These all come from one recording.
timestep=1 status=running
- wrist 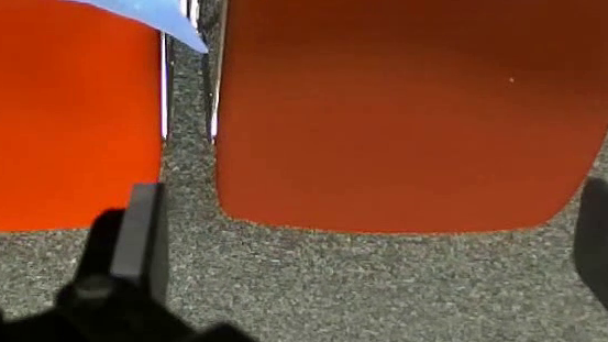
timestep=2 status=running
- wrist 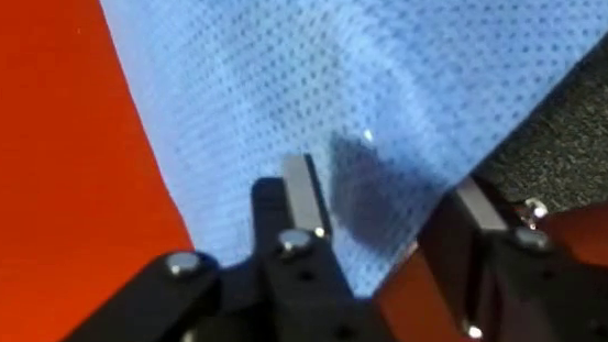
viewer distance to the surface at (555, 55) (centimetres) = 15.6
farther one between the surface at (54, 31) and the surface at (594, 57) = surface at (594, 57)
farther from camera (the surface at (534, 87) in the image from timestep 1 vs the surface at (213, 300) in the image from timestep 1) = surface at (213, 300) in the image from timestep 1
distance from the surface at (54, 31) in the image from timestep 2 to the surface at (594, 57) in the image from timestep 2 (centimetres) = 67.4
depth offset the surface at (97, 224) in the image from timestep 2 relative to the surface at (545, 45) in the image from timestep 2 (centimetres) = 36.2
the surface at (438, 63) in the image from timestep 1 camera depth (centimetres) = 80.3
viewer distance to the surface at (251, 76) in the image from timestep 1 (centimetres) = 78.0
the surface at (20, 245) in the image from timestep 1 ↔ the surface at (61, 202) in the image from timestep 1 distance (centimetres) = 69.8
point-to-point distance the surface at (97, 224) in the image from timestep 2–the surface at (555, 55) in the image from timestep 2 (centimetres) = 41.6
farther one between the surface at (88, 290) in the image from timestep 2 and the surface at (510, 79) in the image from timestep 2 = surface at (88, 290) in the image from timestep 2
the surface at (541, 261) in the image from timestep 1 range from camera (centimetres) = 168.7
